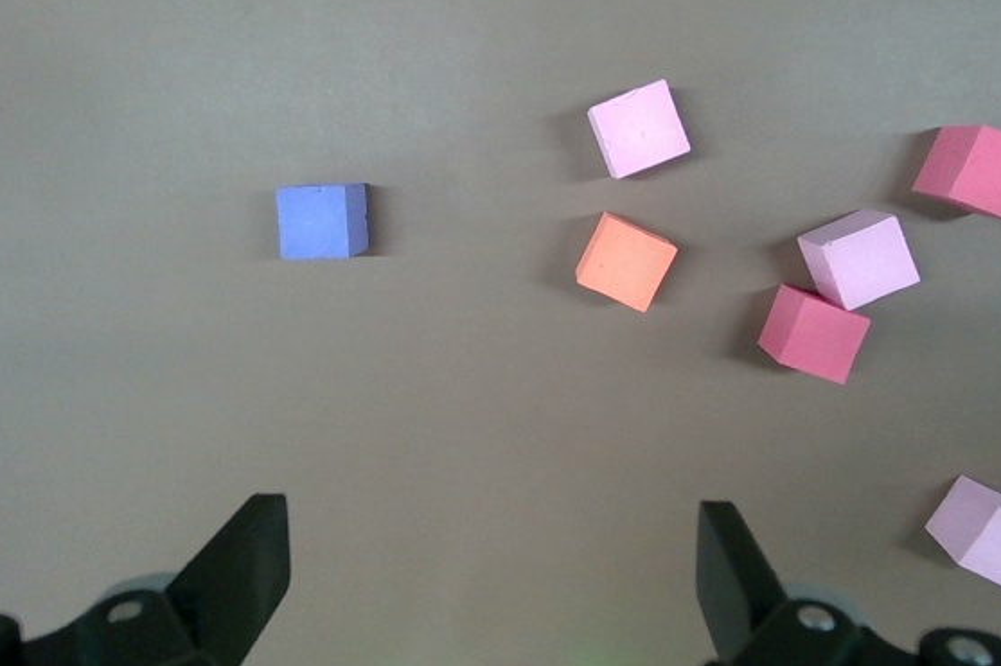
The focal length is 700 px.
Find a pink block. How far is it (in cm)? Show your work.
Location: (858, 257)
Opposite edges: (812, 278), (905, 240)
Size in pixels = √((905 − 812)² + (278 − 240)²) = 100 px
Actual size ≈ 7.8 cm
Distance from the camera = focal length × actual size / size in pixels = 700 × 7.8 / 100 = 54.6 cm
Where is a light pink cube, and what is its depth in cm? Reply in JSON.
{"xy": [985, 528], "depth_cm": 59.5}
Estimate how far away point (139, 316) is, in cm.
65.6
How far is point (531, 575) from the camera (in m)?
0.69
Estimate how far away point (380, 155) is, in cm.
61.9
